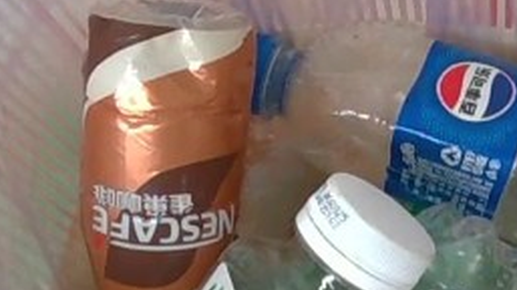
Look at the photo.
Input: Told to pick the object farther right in the photo, which should the robot choose: the white cap at (359,234) or the orange-brown bottle at (169,63)?
Output: The white cap.
Input: If I drag the white cap at (359,234) straight away from the orange-brown bottle at (169,63), which way does it move in the image, right or left?
Output: Right.
